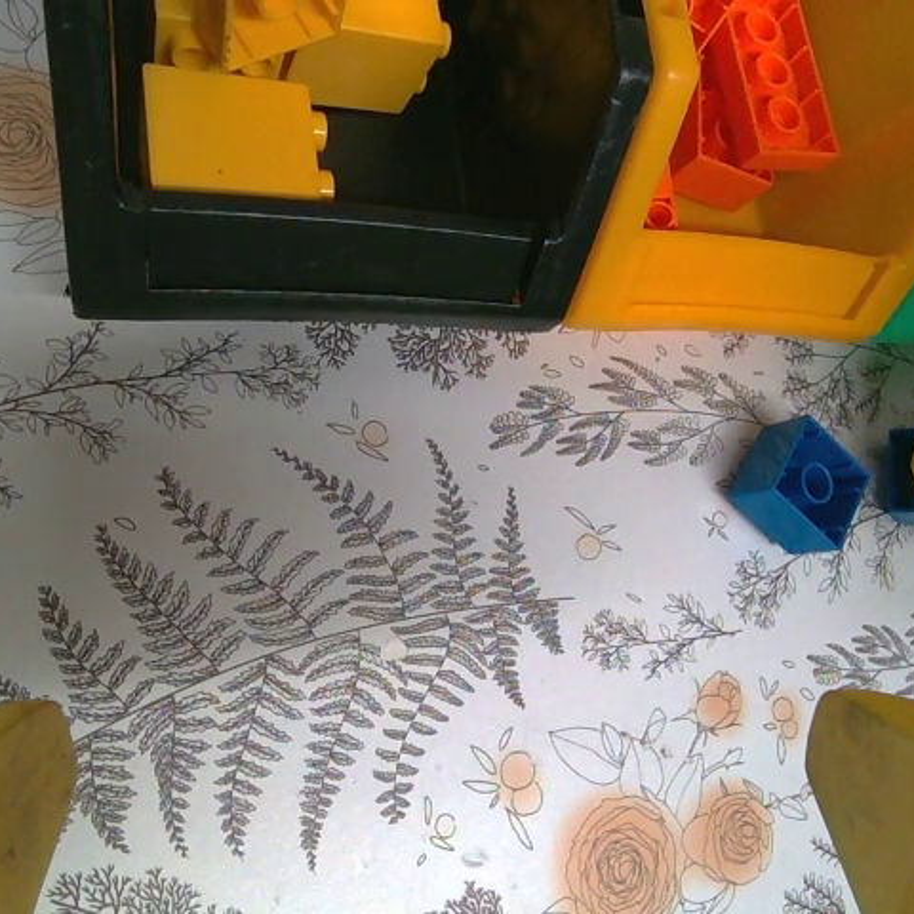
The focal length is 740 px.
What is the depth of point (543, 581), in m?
0.216
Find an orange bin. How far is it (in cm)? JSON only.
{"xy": [819, 258], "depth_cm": 21.8}
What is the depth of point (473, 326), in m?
0.193
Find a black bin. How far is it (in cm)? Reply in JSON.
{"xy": [463, 219], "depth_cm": 17.6}
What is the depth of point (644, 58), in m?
0.160
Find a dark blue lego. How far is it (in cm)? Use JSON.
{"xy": [796, 486], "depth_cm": 23.1}
